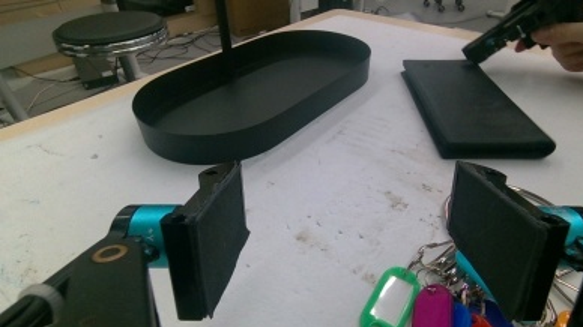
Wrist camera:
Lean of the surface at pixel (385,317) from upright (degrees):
88
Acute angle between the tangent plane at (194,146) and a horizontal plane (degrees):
88
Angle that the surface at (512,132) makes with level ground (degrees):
0
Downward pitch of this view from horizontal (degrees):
38
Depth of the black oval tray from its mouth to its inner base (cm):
2.9
